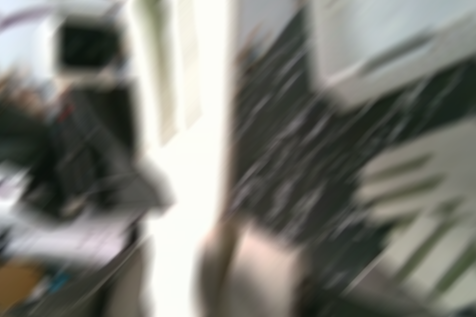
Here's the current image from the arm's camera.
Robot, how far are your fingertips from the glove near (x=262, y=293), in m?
0.053
